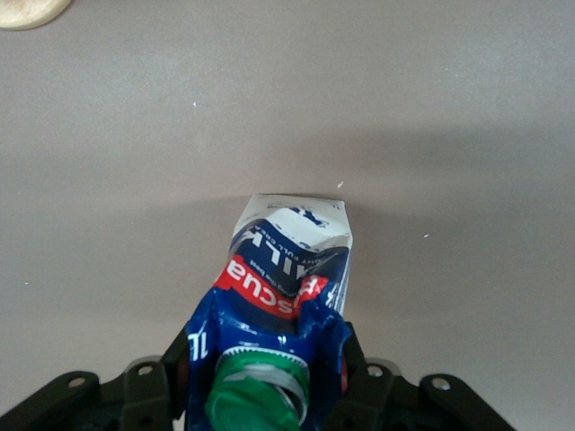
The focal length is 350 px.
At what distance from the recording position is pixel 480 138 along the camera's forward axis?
0.269 metres

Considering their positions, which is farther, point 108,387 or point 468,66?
point 468,66

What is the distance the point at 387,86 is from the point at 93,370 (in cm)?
37.9

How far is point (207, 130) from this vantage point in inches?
10.77

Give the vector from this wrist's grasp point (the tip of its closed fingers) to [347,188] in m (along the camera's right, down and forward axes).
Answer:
(0.057, -0.088, 0.119)

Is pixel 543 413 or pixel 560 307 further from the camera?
pixel 543 413

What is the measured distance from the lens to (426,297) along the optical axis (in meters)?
0.309

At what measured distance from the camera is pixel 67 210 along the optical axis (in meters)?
0.297

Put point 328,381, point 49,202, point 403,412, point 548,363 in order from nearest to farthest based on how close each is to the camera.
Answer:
point 403,412, point 328,381, point 49,202, point 548,363

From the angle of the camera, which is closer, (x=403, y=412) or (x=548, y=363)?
(x=403, y=412)

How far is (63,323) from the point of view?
33.0 cm

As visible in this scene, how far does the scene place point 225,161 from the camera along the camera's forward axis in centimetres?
28.0

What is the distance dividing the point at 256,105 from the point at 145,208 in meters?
0.127

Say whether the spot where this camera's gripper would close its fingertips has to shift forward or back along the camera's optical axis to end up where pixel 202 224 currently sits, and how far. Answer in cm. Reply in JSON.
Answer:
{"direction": "forward", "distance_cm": 13.2}

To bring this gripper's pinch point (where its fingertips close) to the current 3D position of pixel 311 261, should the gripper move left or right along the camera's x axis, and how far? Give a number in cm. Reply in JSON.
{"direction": "right", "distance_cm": 2.0}

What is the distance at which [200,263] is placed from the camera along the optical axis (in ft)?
1.007

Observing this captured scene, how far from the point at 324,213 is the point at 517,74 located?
0.177m

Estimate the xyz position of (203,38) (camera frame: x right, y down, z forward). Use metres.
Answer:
(-0.064, -0.133, 0.255)

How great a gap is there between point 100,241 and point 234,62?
0.191 metres

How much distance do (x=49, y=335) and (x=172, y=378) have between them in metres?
0.295

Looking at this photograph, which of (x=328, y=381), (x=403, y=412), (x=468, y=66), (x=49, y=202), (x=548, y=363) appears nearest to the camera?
(x=403, y=412)

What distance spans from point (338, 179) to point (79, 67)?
0.712 feet

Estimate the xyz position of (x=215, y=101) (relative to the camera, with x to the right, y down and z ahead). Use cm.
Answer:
(-5.8, -9.1, 26.7)

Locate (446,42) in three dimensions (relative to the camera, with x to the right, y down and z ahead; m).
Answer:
(0.113, -0.128, 0.250)

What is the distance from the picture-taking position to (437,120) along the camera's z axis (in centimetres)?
26.6

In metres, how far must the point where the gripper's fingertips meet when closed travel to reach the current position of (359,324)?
0.176

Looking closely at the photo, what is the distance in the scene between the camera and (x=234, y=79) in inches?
10.32
